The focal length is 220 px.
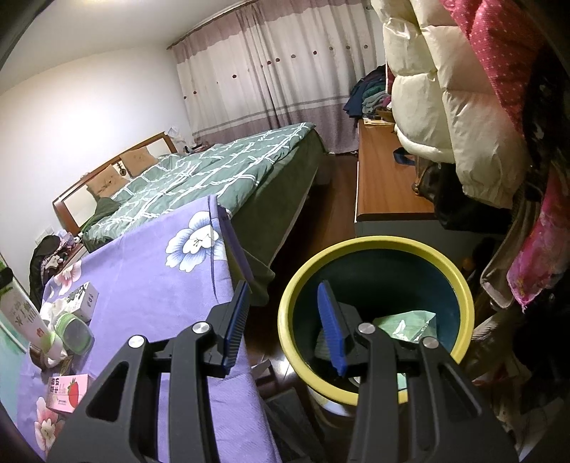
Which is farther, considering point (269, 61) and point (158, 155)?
point (158, 155)

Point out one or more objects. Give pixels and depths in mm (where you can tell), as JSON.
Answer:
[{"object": "pale green wrapper", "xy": [406, 324], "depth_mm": 262}, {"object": "yellow-rimmed bin", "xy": [378, 246], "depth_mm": 298}, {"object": "green-rimmed cup", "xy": [73, 329]}, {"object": "patterned box", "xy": [86, 297]}, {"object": "pink carton", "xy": [68, 390]}]

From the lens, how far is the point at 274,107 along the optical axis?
104.38 inches

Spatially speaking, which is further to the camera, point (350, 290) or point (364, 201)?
point (364, 201)

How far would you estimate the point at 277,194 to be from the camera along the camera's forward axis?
1.143m

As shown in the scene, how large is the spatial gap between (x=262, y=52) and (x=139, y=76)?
1.812 m

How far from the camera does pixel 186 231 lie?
351 millimetres

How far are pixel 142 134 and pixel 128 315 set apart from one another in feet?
10.033

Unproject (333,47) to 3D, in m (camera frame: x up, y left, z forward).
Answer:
(2.282, -0.615, 1.916)

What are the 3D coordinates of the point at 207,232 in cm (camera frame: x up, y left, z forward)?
(0.1, 11.7, 32.7)

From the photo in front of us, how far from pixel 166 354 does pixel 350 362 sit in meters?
0.067

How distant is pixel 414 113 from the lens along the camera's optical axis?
24.3 centimetres

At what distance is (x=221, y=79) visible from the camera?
100.24 inches

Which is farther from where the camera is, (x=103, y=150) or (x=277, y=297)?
(x=103, y=150)

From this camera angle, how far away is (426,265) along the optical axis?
255 millimetres

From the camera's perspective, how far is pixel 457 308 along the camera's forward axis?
184 mm

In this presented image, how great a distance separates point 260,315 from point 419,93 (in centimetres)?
108.7

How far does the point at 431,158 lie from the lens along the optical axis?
0.256m
